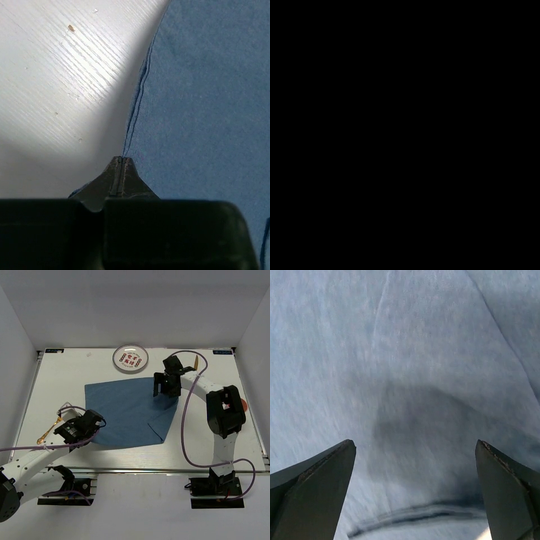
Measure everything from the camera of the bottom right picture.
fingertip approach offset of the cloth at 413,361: 4.7 cm
